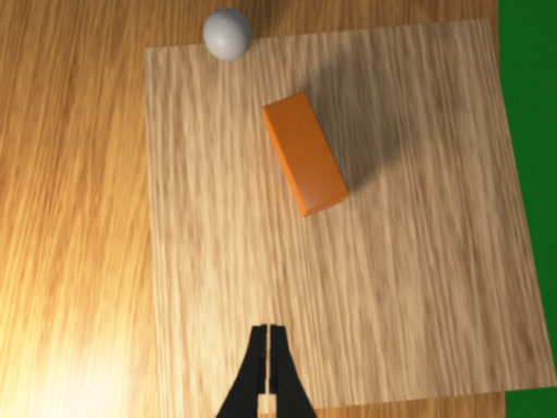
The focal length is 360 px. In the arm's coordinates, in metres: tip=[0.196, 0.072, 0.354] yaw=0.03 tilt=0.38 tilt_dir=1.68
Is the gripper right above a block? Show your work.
Block: pixel (305, 154)
Spot straight below the gripper: (277, 282)
Offset right in the image ≈ 0.026 m
Offset up in the image ≈ 0.135 m
Image right, in the arm's axes = (cos(yaw), sin(yaw)) = (cos(0.03), sin(0.03)) = (1.000, 0.030)
Image up, in the arm's axes = (-sin(yaw), cos(yaw)) = (-0.030, 1.000)
Move = offset right · image right + offset up · image up = 0.026 · (1.000, 0.030) + 0.135 · (-0.030, 1.000) = (0.022, 0.136) m
New position = tip + move = (0.196, 0.072) + (0.022, 0.136) = (0.218, 0.208) m
Length of the move = √(0.022² + 0.136²) = 0.138 m
Lined up (within 0.02 m)? 0.138 ≥ 0.02, so no
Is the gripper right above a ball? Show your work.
Ball: pixel (227, 34)
Spot straight below the gripper: (277, 282)
Offset right in the image ≈ -0.060 m
Offset up in the image ≈ 0.272 m
Image right, in the arm's axes = (cos(yaw), sin(yaw)) = (cos(0.03), sin(0.03)) = (1.000, 0.030)
Image up, in the arm's axes = (-sin(yaw), cos(yaw)) = (-0.030, 1.000)
Move = offset right · image right + offset up · image up = -0.060 · (1.000, 0.030) + 0.272 · (-0.030, 1.000) = (-0.068, 0.270) m
New position = tip + move = (0.196, 0.072) + (-0.068, 0.270) = (0.128, 0.342) m
Length of the move = √((-0.068)² + 0.270²) = 0.278 m
Lined up (within 0.02 m)? 0.278 ≥ 0.02, so no
